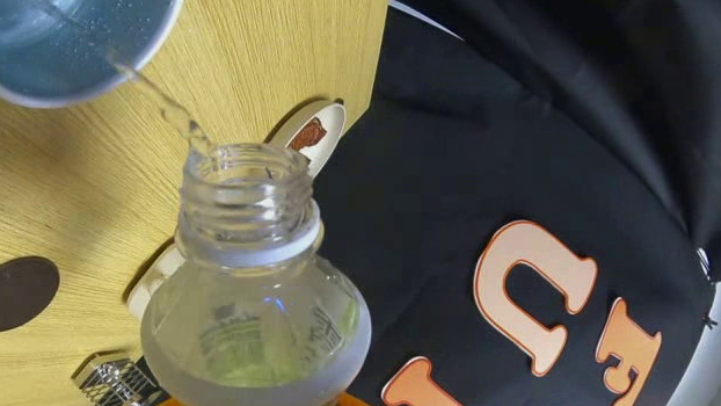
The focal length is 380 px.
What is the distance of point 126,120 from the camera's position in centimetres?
25.5

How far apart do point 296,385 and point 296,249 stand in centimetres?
3.7

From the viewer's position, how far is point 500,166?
0.808 metres

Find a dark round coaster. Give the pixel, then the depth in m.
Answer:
(12, 294), 0.229 m

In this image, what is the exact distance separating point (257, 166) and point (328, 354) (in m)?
0.053

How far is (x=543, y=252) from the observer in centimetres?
73.8

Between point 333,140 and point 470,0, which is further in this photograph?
point 470,0

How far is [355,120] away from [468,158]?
260mm

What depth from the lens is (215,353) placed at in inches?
2.98

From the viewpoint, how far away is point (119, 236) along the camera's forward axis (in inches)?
13.45

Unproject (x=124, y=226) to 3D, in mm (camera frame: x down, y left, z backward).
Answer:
(25, 243, -341)

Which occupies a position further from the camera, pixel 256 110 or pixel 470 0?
pixel 470 0

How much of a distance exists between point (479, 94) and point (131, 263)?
0.846 meters

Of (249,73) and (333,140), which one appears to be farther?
(333,140)

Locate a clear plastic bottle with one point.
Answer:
[254, 314]

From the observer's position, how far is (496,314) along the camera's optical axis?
668 mm

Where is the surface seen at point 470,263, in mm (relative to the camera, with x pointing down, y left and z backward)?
(126, -214, -702)

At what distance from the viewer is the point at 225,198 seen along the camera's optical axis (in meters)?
0.071

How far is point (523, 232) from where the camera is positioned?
2.457ft

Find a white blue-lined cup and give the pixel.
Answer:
[68,6]
